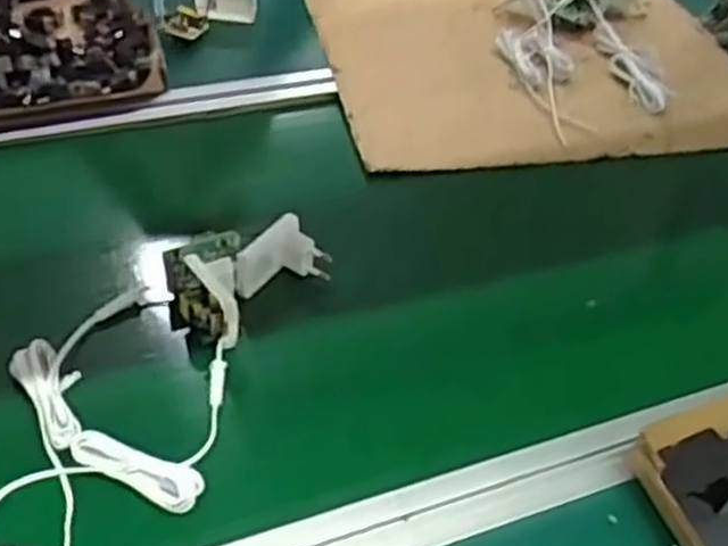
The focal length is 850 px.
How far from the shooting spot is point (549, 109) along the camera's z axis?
0.787 metres

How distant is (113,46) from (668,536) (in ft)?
2.083

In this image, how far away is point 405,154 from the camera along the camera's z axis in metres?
0.727

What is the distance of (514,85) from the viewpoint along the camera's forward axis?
2.702 feet

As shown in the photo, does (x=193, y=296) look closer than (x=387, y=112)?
Yes

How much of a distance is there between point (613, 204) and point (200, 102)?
1.953ft

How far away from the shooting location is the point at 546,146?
0.754 metres

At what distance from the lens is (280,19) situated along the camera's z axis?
2.984 feet

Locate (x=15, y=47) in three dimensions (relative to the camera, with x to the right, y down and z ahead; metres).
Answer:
(-0.295, -0.192, 0.743)

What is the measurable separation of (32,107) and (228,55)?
0.214m

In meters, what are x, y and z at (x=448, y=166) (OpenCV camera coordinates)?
(0.073, -0.092, 0.735)

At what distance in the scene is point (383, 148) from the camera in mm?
730

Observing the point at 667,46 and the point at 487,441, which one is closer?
the point at 667,46

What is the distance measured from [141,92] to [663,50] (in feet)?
1.861

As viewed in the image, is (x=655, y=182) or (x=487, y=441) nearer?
(x=655, y=182)

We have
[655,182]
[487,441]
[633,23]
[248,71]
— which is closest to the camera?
[248,71]

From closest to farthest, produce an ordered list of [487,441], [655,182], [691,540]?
1. [691,540]
2. [655,182]
3. [487,441]

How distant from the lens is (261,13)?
921mm

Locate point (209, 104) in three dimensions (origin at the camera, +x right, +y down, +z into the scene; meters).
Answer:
(-0.138, -0.152, 0.777)

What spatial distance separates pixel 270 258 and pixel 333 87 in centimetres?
26.3

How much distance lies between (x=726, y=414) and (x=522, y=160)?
31.3cm

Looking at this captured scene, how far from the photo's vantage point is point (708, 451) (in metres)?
0.490

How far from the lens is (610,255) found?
115.6 cm
